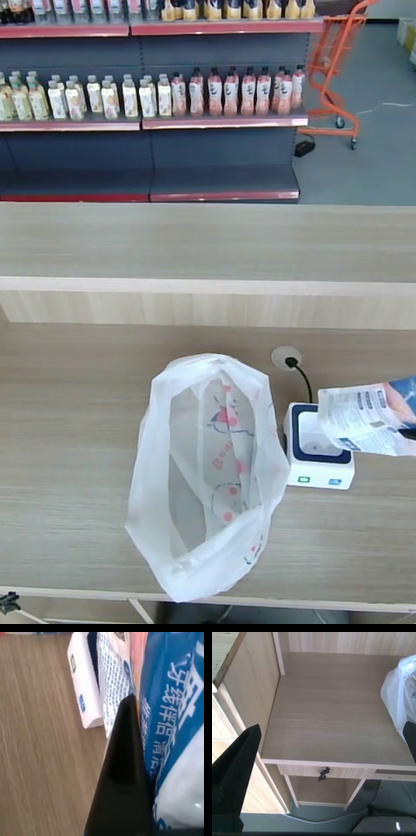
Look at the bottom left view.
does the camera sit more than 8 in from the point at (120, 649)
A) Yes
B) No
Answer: B
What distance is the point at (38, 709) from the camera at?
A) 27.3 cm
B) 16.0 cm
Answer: A
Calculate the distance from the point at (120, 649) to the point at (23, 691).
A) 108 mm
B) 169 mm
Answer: B
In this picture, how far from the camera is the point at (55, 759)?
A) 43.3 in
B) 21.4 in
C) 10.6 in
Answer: C
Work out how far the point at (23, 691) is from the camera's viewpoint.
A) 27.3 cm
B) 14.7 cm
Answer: A
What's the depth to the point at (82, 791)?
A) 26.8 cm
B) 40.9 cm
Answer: A
